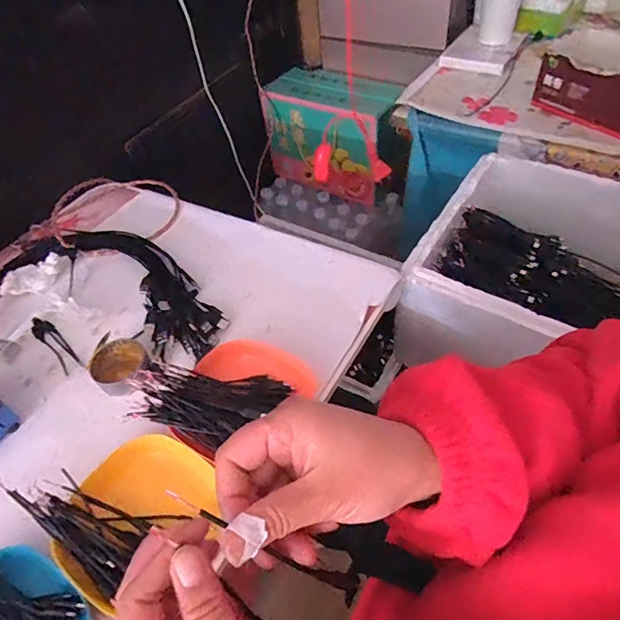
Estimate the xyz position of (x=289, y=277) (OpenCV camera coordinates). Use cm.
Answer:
(-2.8, -4.4, 63.1)

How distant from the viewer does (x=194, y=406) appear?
471 millimetres

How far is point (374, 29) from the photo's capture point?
1.03 metres

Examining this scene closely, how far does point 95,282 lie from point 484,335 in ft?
1.82

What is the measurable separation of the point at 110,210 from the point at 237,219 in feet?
0.76

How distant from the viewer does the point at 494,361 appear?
0.66 metres

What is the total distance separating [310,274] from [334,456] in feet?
1.33

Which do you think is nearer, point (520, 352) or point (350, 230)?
point (520, 352)

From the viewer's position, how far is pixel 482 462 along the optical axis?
0.812 feet

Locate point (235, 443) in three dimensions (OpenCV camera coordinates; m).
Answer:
(-0.040, 0.072, 0.248)

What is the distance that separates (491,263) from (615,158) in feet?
0.87

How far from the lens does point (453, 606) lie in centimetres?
29.4

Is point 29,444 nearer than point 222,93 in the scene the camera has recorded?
Yes

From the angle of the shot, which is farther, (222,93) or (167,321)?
(222,93)

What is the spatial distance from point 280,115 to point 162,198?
18.73 inches

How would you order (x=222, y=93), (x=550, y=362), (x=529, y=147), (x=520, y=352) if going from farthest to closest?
(x=222, y=93)
(x=529, y=147)
(x=520, y=352)
(x=550, y=362)

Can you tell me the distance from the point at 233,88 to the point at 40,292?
614mm

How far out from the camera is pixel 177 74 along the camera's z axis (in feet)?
2.99

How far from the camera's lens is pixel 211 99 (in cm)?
95.6

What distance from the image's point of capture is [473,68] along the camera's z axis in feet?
2.98

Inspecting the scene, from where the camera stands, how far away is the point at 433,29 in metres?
0.97

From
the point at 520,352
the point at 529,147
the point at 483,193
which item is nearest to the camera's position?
the point at 520,352

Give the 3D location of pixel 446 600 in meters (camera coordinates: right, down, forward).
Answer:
(0.090, 0.192, 0.305)
